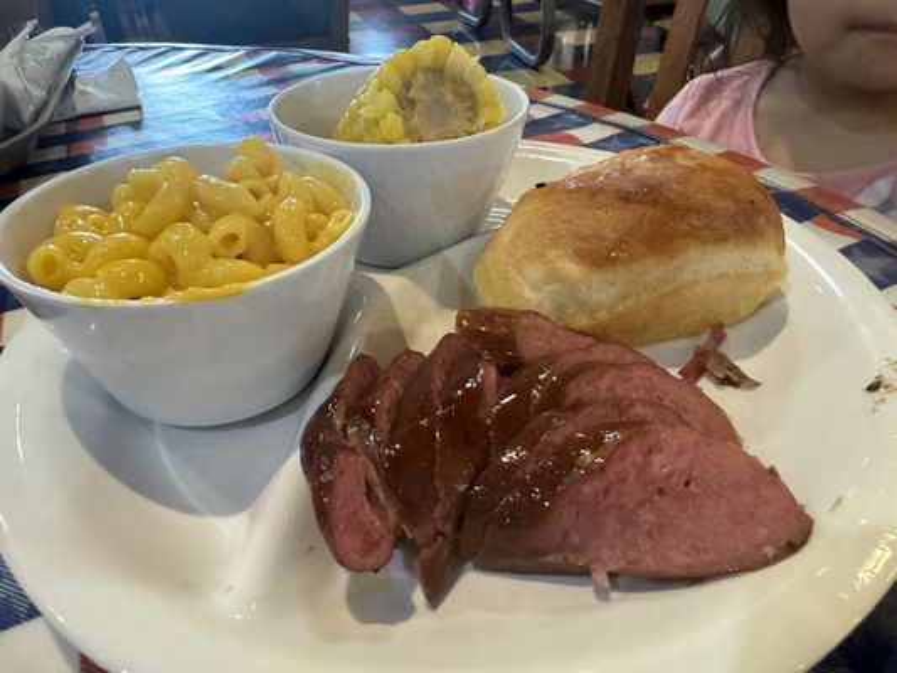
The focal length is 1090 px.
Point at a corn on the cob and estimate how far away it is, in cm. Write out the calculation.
Location: (423, 98)
Endpoints: (337, 125), (490, 81)
Size in pixels = √((490 - 337)² + (125 - 81)²) = 159 px
True size ≈ 5.8 cm
Depth = focal length · true size / size in pixels = 1090 · 5.8 / 159 = 39.8 cm
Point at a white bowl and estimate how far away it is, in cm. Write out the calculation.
Location: (406, 172)
Endpoints: (268, 108), (490, 202)
Size in pixels = √((490 - 268)² + (202 - 108)²) = 241 px
True size ≈ 8.7 cm
Depth = focal length · true size / size in pixels = 1090 · 8.7 / 241 = 39.3 cm
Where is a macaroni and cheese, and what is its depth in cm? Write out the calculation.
Location: (192, 229)
Endpoints: (27, 263), (344, 202)
Size in pixels = √((344 - 27)² + (263 - 202)²) = 323 px
True size ≈ 10.1 cm
Depth = focal length · true size / size in pixels = 1090 · 10.1 / 323 = 34.1 cm
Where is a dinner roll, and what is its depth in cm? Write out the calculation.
Location: (638, 246)
Endpoints: (477, 263), (783, 233)
Size in pixels = √((783 - 477)² + (263 - 233)²) = 307 px
True size ≈ 10.2 cm
Depth = focal length · true size / size in pixels = 1090 · 10.2 / 307 = 36.2 cm
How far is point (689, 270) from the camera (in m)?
0.356
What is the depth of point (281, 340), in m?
0.334
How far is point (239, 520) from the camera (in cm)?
31.4
